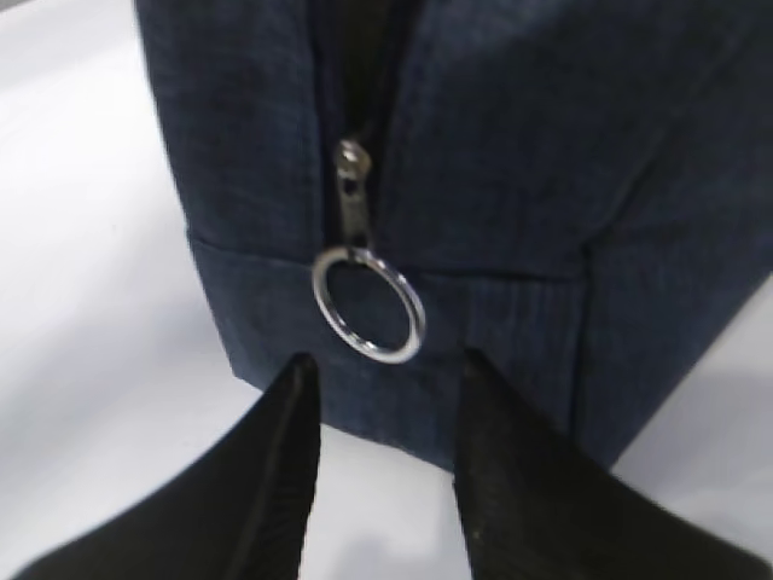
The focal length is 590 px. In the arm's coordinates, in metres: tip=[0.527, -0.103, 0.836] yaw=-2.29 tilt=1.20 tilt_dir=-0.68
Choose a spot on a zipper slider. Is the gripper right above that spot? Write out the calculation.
Zipper slider: at (352, 193)
Spot straight below the gripper: (403, 530)
Gap right in the image ≈ -0.003 m
Gap up in the image ≈ 0.028 m
Image right, in the arm's axes = (cos(yaw), sin(yaw)) = (cos(-2.29), sin(-2.29)) = (-0.659, -0.752)
Image up, in the arm's axes = (-sin(yaw), cos(yaw)) = (0.752, -0.659)
Move = gap right × image right + gap up × image up = -0.003 × (-0.659, -0.752) + 0.028 × (0.752, -0.659) = (0.023, -0.016) m
New position = tip + move = (0.527, -0.103) + (0.023, -0.016) = (0.550, -0.119) m
Distance to move = √(0.023² + (-0.016)²) = 0.028 m
Lined up (within 0.02 m)? 0.028 ≥ 0.02, so no
